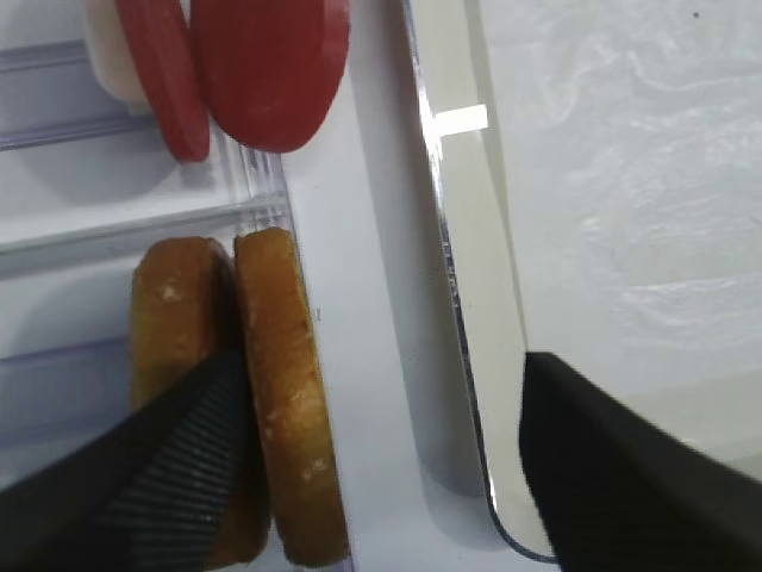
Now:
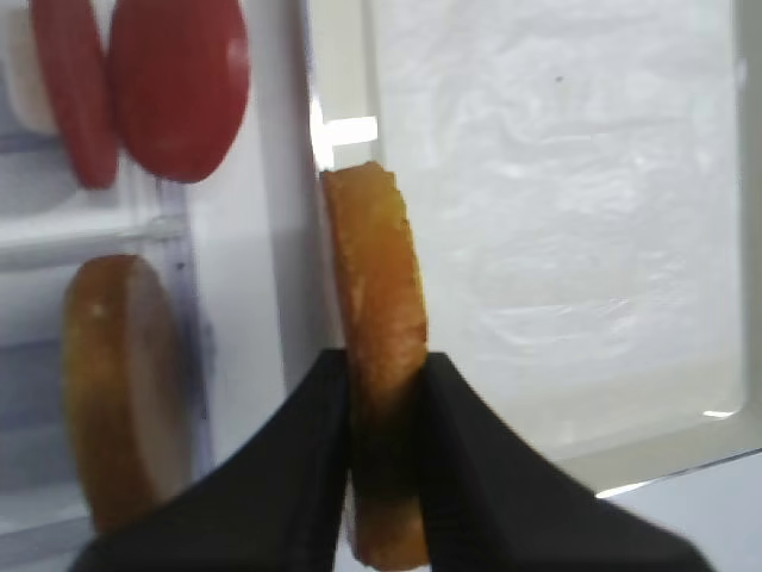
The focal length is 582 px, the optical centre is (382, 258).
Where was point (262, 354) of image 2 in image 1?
[373, 344]
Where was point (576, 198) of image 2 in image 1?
[729, 151]
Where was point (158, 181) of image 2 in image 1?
[256, 158]
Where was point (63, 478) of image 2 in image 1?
hidden
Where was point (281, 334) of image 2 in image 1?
[393, 321]
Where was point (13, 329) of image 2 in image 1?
[113, 321]
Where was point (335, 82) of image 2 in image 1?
[439, 36]
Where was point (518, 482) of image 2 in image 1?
on the gripper
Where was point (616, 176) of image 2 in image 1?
out of view
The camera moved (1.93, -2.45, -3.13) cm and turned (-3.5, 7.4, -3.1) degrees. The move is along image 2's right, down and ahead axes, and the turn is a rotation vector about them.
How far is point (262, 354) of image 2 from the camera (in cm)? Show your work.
Match in image 1: (373, 344)
Lens distortion: small
Without the rotation = (373, 344) rotated by (3.5, -7.4, 3.1) degrees = (294, 306)
Parallax in y = 306 - 354 = -48 px
Pixels from centre = 306 - 258 = 48 px
Depth = (focal length * move down - pixels from centre * move ahead) / parallax = (582 * (-2.45) - 48 * (-3.13)) / (-48) = (-1425.9 - (-150.24)) / (-48) = -1275.66 / (-48) = 26.6 cm
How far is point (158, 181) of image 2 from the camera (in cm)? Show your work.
Match in image 1: (256, 158)
Lens distortion: small
Without the rotation = (256, 158) rotated by (3.5, -7.4, 3.1) degrees = (179, 107)
Parallax in y = 107 - 181 = -74 px
Pixels from centre = 107 - 258 = -151 px
Depth = (focal length * move down - pixels from centre * move ahead) / parallax = (582 * (-2.45) - (-151) * (-3.13)) / (-74) = (-1425.9 - 472.63) / (-74) = -1898.53 / (-74) = 25.7 cm
